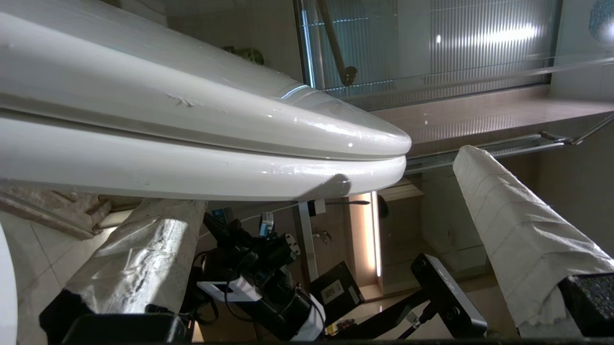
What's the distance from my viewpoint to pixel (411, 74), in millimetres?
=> 1773 millimetres.
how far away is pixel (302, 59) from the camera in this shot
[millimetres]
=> 1750 millimetres.
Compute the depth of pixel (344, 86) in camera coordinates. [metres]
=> 1.810 metres.
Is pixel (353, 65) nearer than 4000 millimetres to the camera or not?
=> Yes.
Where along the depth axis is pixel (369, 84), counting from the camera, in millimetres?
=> 1806 millimetres.
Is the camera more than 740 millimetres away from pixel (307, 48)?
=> Yes.
